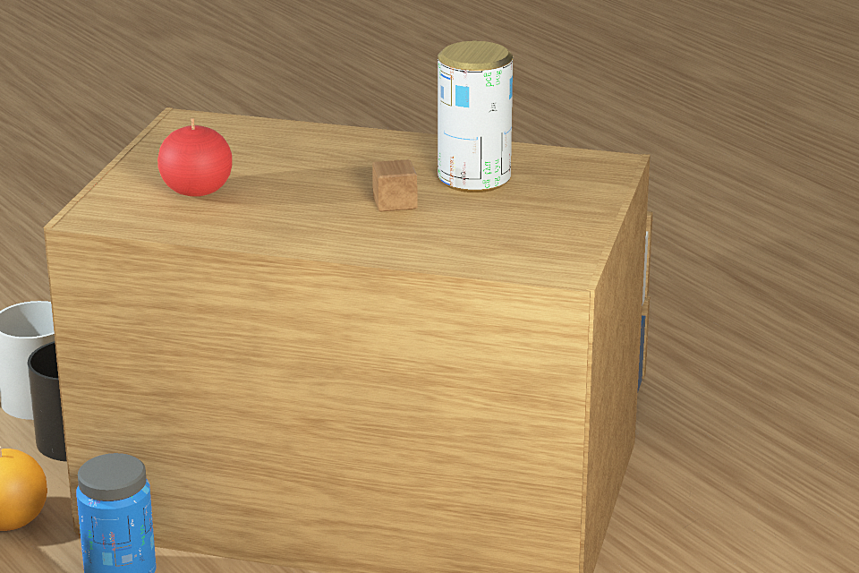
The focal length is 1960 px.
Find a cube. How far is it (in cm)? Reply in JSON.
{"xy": [395, 185], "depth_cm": 170.5}
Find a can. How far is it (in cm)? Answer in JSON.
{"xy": [474, 115], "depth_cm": 171.4}
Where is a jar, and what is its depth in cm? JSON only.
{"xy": [115, 516], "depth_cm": 170.2}
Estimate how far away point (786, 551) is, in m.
1.799
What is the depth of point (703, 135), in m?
2.686
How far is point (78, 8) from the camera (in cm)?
316.8
